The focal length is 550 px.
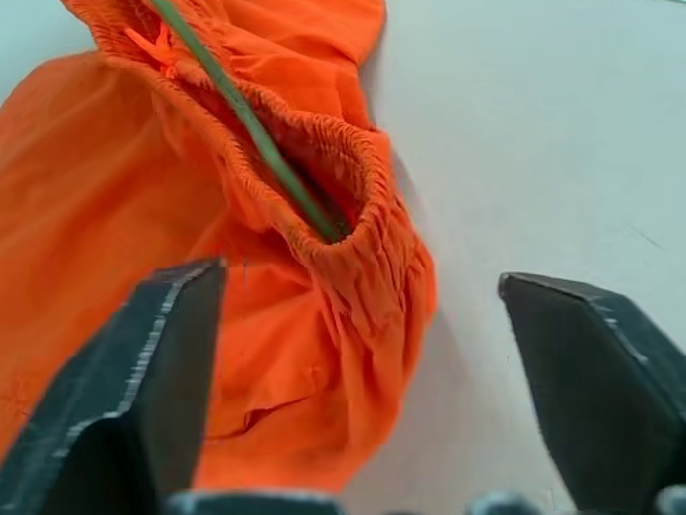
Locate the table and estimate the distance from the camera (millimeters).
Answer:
(607,147), 221 millimeters

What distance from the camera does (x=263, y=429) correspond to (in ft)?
0.576

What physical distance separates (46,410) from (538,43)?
0.873 ft

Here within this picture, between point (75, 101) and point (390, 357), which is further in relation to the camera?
point (75, 101)

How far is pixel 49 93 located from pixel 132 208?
11.7 centimetres

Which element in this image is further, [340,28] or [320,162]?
[340,28]

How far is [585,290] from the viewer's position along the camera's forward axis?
3.29 inches

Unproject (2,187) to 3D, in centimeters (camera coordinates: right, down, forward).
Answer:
(-18.2, -3.7, 28.2)

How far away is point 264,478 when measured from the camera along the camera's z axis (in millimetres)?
171

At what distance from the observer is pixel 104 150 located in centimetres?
28.1

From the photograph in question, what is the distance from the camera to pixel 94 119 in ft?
0.953

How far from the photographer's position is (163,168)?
0.264m

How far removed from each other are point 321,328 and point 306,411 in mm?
27

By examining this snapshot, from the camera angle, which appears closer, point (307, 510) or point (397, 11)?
point (307, 510)

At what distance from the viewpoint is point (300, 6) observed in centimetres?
27.7

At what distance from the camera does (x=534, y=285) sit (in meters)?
0.096

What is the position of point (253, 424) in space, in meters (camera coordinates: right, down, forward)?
(-0.029, 0.054, 0.176)

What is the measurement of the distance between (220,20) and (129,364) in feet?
0.698
